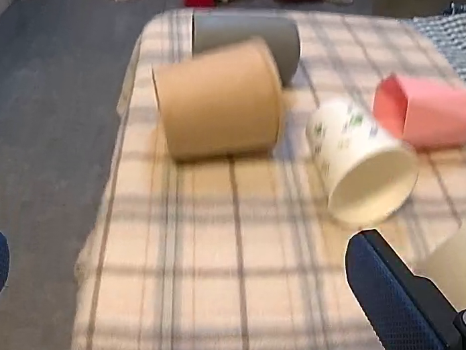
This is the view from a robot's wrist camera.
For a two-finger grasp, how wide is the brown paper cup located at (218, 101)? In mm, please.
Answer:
approx. 90mm
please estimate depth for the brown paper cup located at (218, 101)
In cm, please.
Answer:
approx. 29.7cm
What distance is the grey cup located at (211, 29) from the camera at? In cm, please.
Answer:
approx. 38.1cm
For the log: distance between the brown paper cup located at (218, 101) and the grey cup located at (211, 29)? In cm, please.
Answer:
approx. 10.9cm
